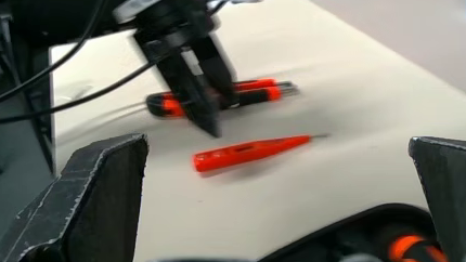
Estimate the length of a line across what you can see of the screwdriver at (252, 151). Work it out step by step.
True size ≈ 11.4 cm
Opposite edges: (194, 164), (325, 135)
Apparent size = √((325 − 194)² + (164 − 135)²) = 134 px
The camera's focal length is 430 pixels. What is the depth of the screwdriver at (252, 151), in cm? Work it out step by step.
Depth = focal length × true size / apparent size = 430 × 11.4 / 134 = 36.6 cm
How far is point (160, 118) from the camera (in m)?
0.423
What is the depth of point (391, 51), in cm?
47.6
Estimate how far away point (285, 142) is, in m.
0.357
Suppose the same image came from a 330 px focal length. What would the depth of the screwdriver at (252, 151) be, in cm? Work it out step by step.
Depth = focal length × true size / apparent size = 330 × 11.4 / 134 = 28.1 cm
